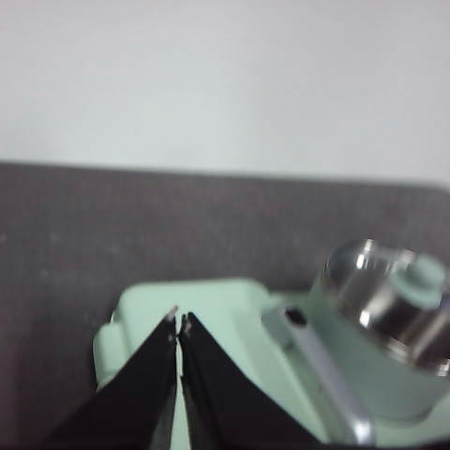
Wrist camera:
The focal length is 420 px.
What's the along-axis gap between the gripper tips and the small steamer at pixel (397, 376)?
In the gripper's forward direction, the gap from the tips to the small steamer at pixel (397, 376) measures 7.3 inches.

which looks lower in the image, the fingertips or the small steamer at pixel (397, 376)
The small steamer at pixel (397, 376) is lower in the image.

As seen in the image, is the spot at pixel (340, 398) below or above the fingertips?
In the image, the spot at pixel (340, 398) is below the fingertips.

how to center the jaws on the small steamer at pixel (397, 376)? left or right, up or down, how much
Before approaching the small steamer at pixel (397, 376), the arm must first move 7.1 inches to the right and 6.8 inches down.

